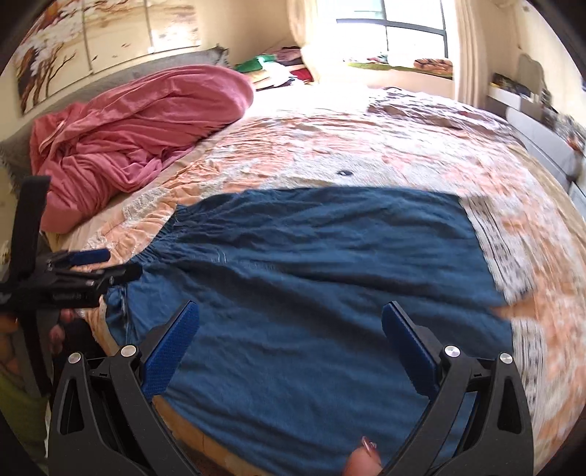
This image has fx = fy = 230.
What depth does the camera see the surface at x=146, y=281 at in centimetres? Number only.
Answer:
23.0
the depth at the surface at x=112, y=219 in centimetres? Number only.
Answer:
37.7
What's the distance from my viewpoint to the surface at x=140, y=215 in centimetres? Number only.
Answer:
40.7
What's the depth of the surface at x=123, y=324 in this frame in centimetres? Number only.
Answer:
18.8
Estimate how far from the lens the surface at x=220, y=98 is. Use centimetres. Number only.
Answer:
71.2
